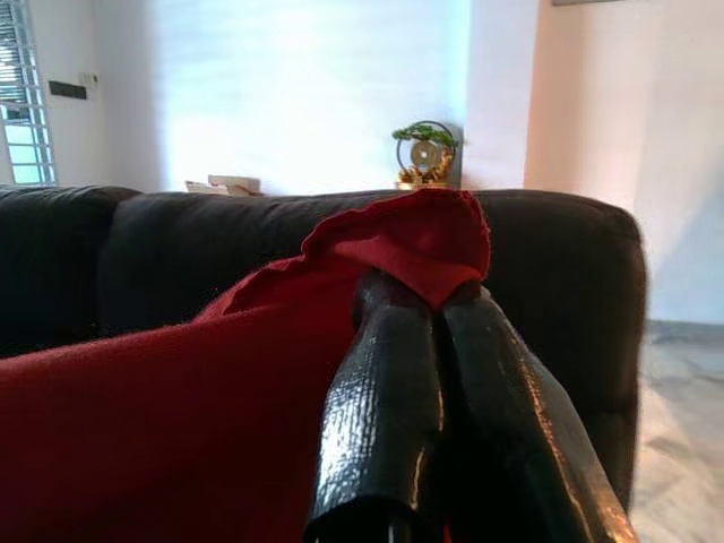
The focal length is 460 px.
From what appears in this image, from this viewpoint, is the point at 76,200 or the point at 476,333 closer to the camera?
the point at 476,333

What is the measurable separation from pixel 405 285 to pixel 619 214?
0.480 meters

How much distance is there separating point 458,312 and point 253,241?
0.494 metres

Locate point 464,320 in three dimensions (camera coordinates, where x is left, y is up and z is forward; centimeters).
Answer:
(-1.5, -0.8, 6.7)

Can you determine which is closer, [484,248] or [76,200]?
[484,248]

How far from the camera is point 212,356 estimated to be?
0.089m

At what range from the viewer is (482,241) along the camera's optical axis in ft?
0.299

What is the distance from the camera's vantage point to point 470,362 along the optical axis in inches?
2.39

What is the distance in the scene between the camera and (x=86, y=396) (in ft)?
0.267

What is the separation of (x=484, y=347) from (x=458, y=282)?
0.057ft

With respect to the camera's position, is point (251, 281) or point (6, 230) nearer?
point (251, 281)

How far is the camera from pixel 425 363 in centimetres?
6.0

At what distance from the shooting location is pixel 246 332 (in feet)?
0.312

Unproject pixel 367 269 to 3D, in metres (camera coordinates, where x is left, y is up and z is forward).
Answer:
(-0.001, -0.001, 0.098)

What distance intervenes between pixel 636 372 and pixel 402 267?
0.470m

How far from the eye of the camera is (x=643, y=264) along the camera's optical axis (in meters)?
0.458

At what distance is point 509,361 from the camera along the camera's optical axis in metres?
0.061
